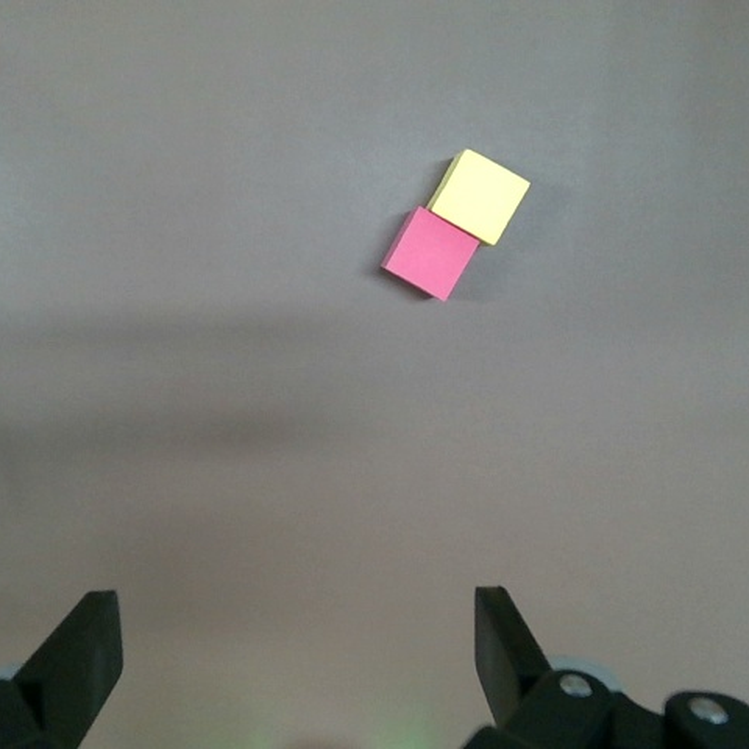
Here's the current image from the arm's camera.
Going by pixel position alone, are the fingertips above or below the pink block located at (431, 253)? Below
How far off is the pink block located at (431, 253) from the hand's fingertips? Approximately 39.7 cm
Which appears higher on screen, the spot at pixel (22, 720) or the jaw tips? The jaw tips
